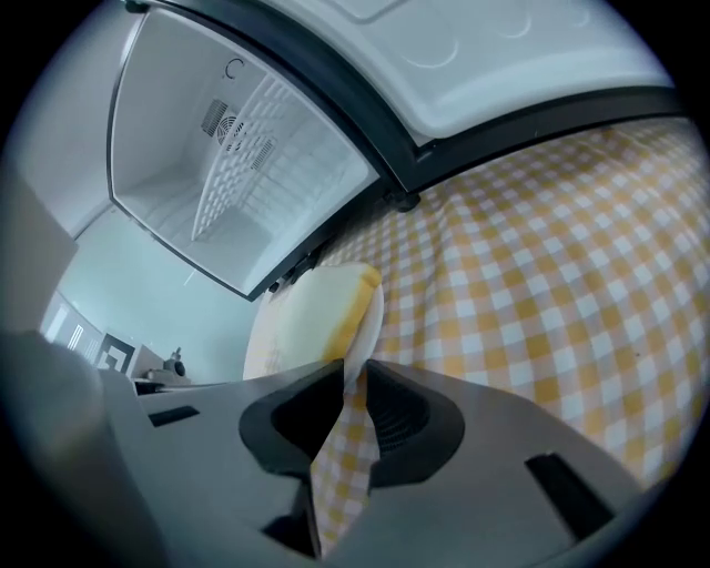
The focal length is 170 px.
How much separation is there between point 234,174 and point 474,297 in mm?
438

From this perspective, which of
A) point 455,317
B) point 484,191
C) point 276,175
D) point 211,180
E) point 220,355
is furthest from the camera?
point 220,355

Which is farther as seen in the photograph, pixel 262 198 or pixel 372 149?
pixel 262 198

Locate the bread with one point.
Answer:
(311, 315)

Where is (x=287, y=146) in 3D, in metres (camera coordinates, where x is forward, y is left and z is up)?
(0.296, 0.147, 0.300)

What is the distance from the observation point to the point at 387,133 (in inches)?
3.96

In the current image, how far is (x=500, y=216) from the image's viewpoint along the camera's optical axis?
95mm

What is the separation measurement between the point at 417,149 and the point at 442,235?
7.2 centimetres

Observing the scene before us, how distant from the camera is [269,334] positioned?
31.6cm

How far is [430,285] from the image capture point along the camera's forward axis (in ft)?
0.368

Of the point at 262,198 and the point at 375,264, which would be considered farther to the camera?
the point at 262,198

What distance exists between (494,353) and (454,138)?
141mm

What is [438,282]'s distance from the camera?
10.6 cm

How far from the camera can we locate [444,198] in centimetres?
14.4

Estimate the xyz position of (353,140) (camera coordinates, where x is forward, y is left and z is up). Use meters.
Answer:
(0.114, 0.001, 0.118)

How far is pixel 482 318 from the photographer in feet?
0.256

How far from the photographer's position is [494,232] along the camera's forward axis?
95 millimetres

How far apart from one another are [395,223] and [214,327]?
1.501 metres
